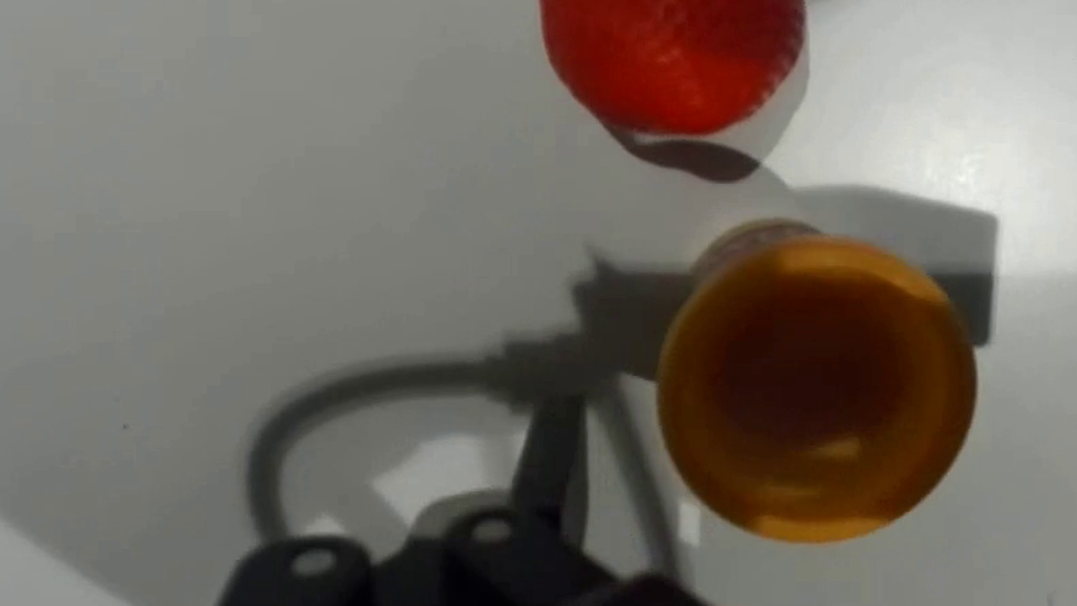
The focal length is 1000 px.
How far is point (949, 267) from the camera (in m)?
0.211
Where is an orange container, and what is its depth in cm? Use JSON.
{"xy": [818, 384], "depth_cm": 16.9}
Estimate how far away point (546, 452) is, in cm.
13.5
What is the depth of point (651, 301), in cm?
21.1
